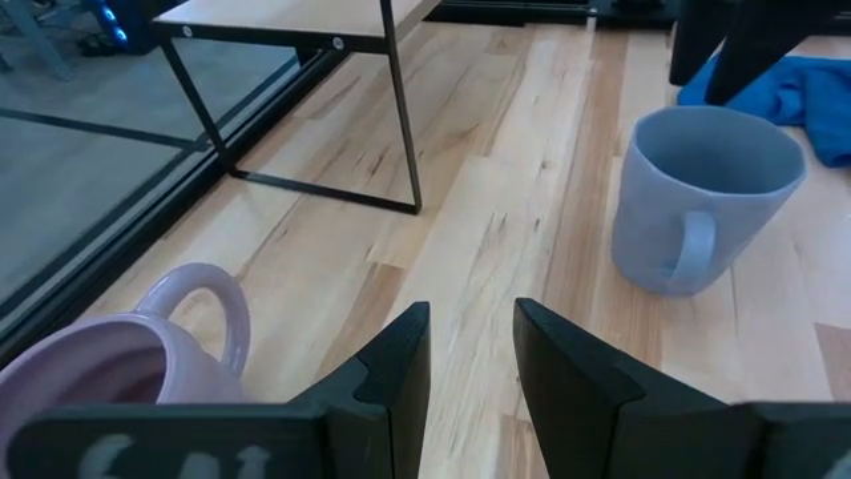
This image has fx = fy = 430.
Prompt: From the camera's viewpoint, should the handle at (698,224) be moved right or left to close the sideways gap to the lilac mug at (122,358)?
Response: Left.

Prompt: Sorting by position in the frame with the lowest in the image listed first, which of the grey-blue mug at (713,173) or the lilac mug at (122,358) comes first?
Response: The lilac mug.

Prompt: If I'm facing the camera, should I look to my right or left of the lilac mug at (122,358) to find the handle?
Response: Left.

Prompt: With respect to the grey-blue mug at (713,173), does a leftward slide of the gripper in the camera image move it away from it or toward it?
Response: Away from it.

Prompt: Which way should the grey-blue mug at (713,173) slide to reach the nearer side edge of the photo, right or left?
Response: Right.

